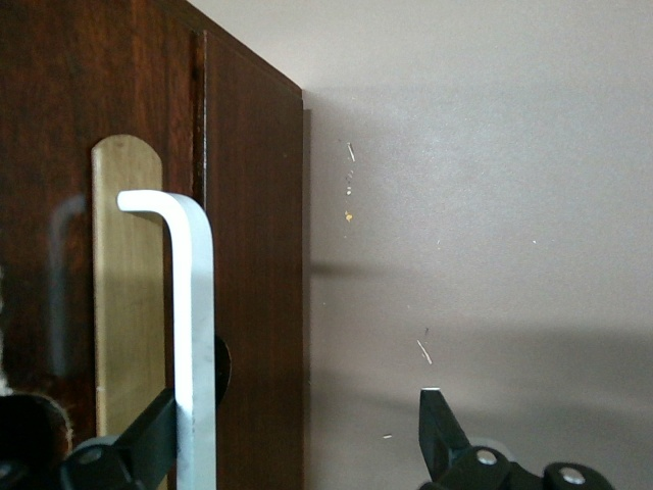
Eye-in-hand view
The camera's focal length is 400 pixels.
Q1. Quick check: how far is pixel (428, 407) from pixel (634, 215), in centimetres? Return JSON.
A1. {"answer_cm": 16.7}

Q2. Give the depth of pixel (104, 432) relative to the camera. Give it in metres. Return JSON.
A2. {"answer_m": 0.138}

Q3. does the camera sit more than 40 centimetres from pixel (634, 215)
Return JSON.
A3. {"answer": false}

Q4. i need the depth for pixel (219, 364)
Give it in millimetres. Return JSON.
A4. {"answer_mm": 194}

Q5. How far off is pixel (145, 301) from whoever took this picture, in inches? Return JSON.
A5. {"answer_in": 6.1}

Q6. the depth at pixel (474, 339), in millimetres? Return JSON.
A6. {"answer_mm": 245}

